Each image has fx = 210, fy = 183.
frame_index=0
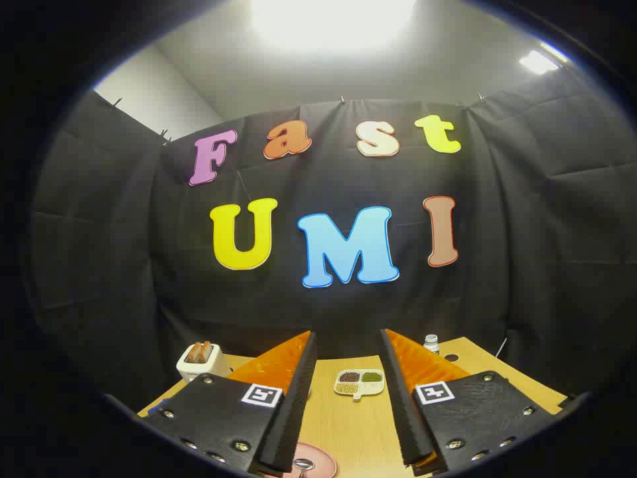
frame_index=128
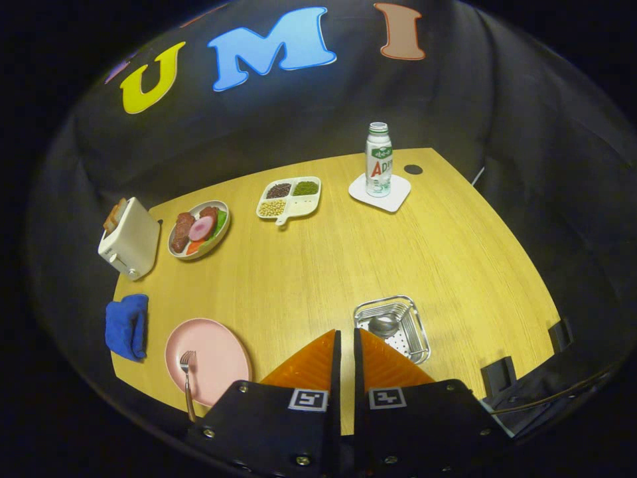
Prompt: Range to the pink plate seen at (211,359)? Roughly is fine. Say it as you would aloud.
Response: twenty-nine centimetres

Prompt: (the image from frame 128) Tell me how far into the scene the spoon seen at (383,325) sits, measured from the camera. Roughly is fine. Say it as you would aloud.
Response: twenty-seven centimetres

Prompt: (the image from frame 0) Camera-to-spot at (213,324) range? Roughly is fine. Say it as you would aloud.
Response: seventy-four centimetres

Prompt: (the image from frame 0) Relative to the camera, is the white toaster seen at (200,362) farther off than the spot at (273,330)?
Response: no

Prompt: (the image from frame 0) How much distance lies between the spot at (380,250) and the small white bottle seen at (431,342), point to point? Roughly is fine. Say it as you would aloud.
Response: thirty-nine centimetres

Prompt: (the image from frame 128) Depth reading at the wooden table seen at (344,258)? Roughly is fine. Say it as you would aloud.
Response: forty-one centimetres

